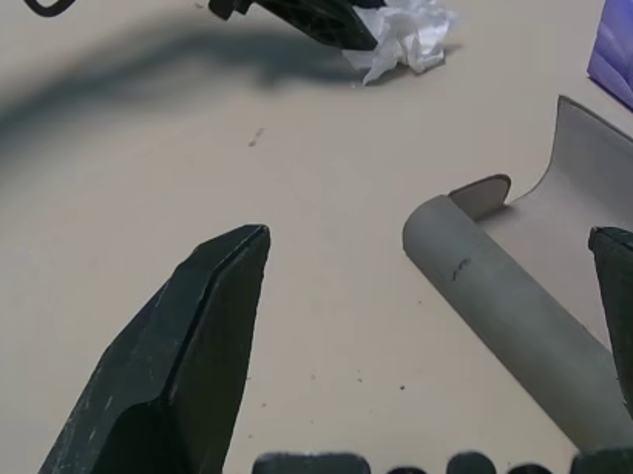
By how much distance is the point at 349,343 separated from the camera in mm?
222

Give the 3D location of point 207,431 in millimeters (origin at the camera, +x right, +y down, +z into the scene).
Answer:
(-16, 29, 93)

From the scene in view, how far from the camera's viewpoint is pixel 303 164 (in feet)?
0.958

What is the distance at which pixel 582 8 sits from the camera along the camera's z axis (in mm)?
389

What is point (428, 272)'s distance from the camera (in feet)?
0.772

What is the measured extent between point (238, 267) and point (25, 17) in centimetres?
38.1

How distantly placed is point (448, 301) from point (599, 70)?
18.2 centimetres

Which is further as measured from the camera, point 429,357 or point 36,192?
point 36,192

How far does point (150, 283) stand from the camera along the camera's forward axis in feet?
0.811

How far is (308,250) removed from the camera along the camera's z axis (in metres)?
0.254

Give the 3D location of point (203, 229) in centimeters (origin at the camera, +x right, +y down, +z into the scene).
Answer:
(-4.8, -0.4, 26.6)

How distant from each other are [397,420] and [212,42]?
269 millimetres

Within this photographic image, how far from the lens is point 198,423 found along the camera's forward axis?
0.292ft

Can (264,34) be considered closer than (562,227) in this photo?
No

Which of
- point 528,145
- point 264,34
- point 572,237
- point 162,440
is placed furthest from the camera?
point 264,34

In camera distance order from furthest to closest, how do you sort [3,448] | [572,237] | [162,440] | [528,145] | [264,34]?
[264,34], [528,145], [572,237], [3,448], [162,440]

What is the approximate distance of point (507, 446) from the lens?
0.191m

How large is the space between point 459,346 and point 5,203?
0.694 ft

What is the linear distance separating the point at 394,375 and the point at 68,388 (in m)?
0.112

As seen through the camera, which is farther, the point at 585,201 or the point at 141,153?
the point at 141,153

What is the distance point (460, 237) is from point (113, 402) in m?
0.166

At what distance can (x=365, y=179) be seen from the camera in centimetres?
28.3

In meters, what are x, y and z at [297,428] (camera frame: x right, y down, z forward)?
(-0.005, 0.062, 0.202)
